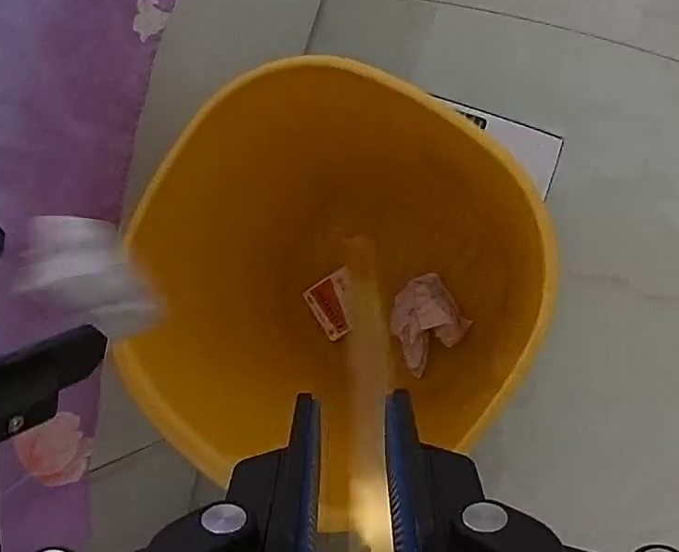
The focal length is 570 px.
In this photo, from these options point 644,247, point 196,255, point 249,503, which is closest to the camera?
point 249,503

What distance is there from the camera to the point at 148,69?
32.9cm

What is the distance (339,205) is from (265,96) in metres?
0.18

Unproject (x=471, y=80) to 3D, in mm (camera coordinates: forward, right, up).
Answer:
(613, 150, 223)

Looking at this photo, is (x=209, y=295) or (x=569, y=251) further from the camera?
(x=569, y=251)

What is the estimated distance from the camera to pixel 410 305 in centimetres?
45.7

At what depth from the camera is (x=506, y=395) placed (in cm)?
24.1

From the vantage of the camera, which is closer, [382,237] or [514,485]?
[382,237]

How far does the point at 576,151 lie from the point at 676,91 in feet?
0.49

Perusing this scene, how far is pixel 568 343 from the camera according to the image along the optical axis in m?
0.58

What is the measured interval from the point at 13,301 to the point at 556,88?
570 mm

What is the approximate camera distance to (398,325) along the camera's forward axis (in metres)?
0.46

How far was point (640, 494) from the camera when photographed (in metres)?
0.55

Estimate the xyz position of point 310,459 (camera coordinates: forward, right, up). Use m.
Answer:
(0.099, -0.005, -0.033)

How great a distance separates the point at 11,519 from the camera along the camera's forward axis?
0.29 metres

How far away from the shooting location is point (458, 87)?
2.026 feet

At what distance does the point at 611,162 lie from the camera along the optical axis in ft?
1.87

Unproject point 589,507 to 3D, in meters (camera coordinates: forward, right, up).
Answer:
(0.569, 0.283, -0.265)

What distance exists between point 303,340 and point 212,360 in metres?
0.13

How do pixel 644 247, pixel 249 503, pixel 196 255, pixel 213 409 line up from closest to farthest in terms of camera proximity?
pixel 249 503 < pixel 213 409 < pixel 196 255 < pixel 644 247

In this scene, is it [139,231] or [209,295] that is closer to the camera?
[139,231]

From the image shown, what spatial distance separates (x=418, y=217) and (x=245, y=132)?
0.18 metres

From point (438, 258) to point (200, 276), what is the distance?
0.627 feet
